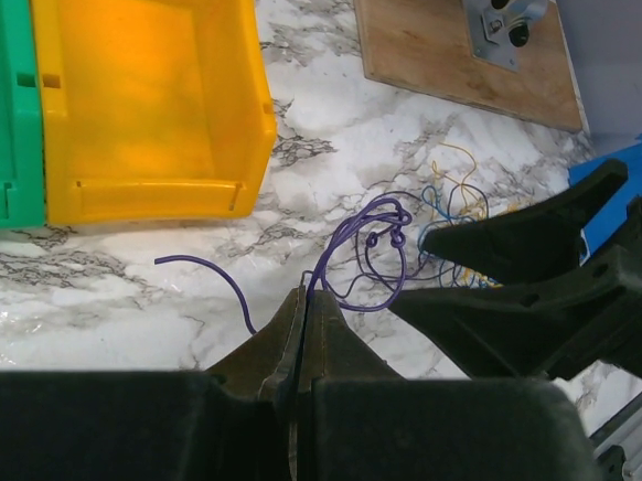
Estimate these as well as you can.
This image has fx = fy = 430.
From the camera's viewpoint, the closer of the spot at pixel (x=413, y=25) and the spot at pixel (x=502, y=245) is the spot at pixel (x=502, y=245).
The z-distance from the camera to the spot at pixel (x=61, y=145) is 20.8 cm.
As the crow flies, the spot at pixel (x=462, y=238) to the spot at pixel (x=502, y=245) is 2.5 cm.
